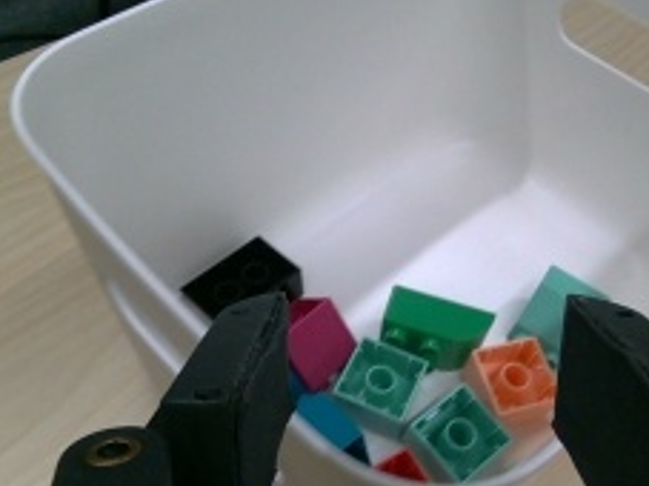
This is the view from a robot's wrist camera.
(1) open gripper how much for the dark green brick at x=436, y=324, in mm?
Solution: 28
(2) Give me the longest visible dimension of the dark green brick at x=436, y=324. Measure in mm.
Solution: 41
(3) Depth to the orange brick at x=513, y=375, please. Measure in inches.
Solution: 10.5
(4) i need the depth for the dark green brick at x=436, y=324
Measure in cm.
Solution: 27.0
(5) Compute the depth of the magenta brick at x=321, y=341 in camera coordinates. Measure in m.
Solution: 0.271
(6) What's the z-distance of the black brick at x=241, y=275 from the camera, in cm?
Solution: 29.0
